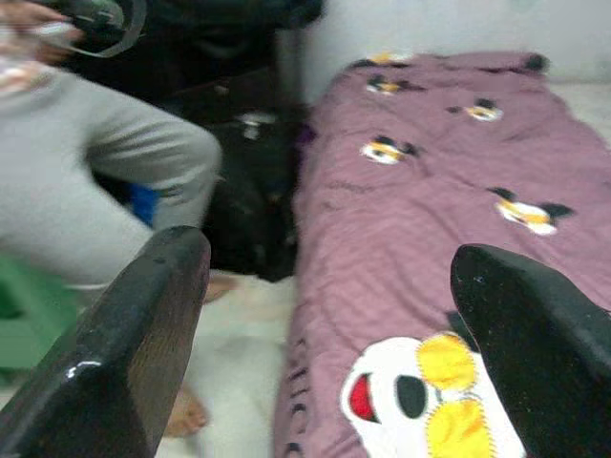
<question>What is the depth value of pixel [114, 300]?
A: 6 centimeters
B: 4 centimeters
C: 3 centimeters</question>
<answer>A</answer>
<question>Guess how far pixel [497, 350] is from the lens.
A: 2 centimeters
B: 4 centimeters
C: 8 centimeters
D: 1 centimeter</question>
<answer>C</answer>
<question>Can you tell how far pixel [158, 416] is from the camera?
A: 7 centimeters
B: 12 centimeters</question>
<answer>A</answer>
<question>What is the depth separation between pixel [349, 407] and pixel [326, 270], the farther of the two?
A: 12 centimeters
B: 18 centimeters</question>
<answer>B</answer>
